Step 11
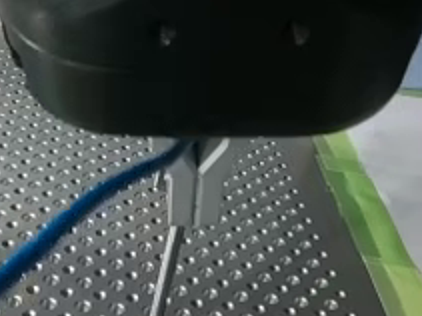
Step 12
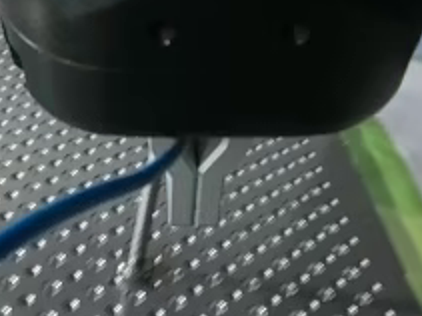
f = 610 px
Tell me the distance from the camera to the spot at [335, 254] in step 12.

13.9 inches.

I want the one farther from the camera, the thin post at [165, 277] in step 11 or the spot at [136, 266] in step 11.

The spot at [136, 266] in step 11.

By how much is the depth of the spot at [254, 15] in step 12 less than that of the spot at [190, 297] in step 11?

11.7 inches.

